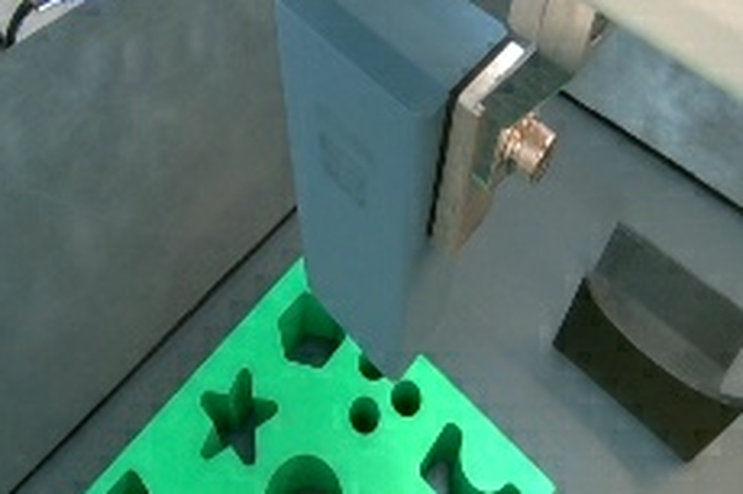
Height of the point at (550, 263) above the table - 0.0 centimeters
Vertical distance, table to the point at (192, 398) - 5.0 centimeters
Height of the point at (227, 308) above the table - 0.0 centimeters
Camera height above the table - 38.2 centimeters
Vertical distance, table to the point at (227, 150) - 6.8 centimeters
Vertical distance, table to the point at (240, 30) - 13.2 centimeters
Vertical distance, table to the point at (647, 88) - 4.7 centimeters
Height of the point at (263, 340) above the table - 5.0 centimeters
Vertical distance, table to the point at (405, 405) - 1.8 centimeters
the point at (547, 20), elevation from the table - 32.7 centimeters
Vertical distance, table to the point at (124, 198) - 8.4 centimeters
